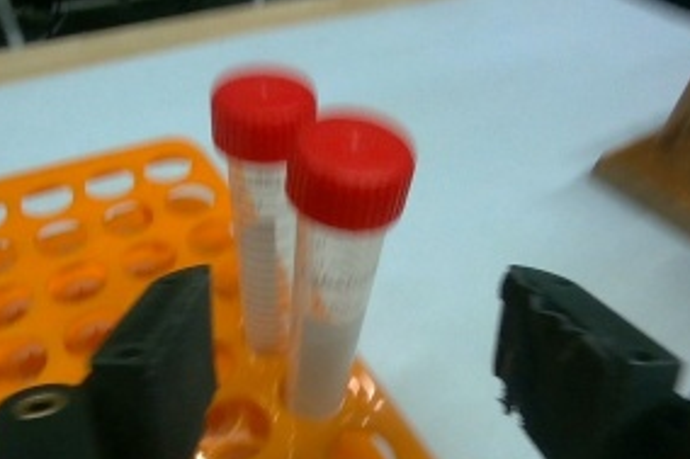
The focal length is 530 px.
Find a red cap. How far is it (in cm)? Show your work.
Position in the image: (353, 159)
Opposite edges: (293, 158), (409, 186)
Span in the image = √((409 - 293)² + (186 - 158)²) = 119 px
Real span ≈ 1.9 cm
Depth = focal length · real span / span in the image = 530 · 1.9 / 119 = 8.5 cm
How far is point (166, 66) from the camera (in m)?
0.361
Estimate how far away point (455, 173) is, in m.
0.295
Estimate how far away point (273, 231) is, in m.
0.117
